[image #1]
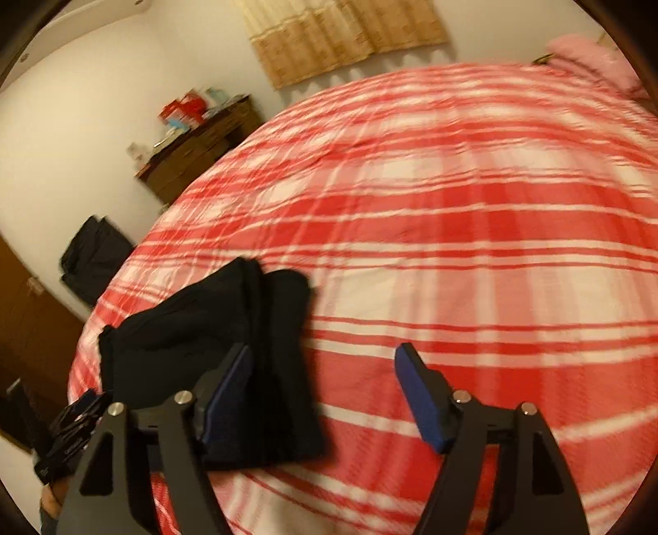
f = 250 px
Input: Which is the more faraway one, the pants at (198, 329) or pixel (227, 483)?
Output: The pants at (198, 329).
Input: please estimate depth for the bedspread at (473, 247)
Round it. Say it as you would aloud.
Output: Fourteen centimetres.
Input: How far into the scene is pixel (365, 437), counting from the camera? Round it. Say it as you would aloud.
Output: Eleven centimetres.
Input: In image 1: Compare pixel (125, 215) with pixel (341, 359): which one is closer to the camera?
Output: Pixel (341, 359).
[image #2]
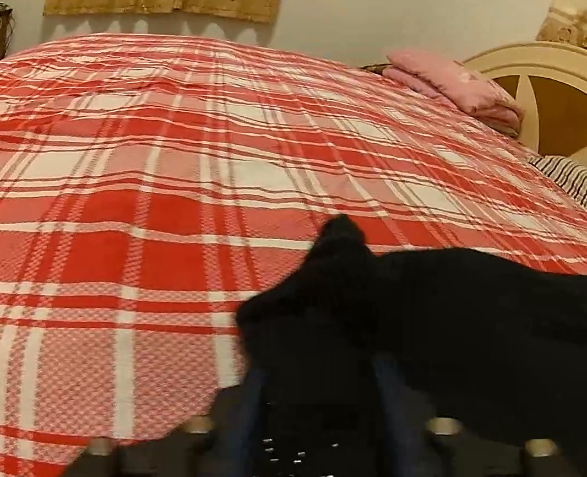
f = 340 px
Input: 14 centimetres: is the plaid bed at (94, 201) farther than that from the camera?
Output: Yes.
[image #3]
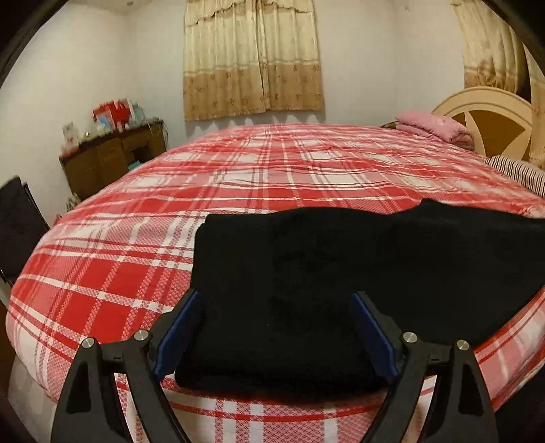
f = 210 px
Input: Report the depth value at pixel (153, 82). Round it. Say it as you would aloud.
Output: One hundred sixty-five centimetres.
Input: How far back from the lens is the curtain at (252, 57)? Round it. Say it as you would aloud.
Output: One hundred fifty-four centimetres.
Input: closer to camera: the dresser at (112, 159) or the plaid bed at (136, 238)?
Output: The plaid bed.
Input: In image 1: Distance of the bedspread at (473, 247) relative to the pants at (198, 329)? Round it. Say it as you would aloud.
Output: Nineteen centimetres.
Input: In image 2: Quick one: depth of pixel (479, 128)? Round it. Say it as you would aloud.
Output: Ninety centimetres.
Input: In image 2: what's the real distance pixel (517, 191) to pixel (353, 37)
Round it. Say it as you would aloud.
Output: One hundred ninety-eight centimetres.
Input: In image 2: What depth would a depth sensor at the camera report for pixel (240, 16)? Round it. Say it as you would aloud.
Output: One hundred seventy-four centimetres.
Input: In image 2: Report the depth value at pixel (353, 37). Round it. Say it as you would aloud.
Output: One hundred ninety-seven centimetres.
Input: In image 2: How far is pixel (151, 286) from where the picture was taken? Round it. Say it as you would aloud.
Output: Fourteen centimetres.
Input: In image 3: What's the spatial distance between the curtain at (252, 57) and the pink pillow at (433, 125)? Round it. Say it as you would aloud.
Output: One hundred seventy-seven centimetres.
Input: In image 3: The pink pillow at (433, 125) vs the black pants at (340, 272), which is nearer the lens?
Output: The black pants.
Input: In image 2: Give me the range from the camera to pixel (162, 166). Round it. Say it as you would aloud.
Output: Twenty-two centimetres.
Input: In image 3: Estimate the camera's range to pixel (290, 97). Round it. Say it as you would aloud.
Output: One hundred eighty-two centimetres.
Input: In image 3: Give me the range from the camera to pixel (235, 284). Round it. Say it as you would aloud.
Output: Twelve centimetres.
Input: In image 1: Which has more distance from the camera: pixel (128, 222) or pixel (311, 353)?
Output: Pixel (128, 222).
